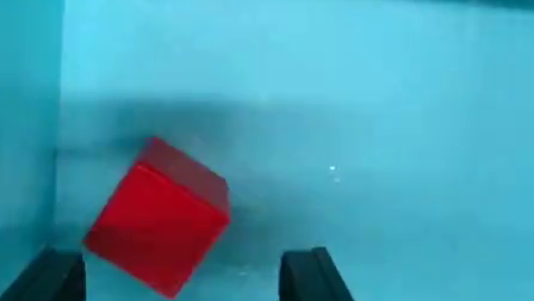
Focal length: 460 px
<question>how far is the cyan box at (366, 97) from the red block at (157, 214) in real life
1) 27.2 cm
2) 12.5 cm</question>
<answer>2</answer>
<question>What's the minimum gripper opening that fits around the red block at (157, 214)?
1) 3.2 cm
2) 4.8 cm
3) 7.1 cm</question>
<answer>2</answer>
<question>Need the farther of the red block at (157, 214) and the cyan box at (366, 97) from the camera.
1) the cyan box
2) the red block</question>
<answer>1</answer>
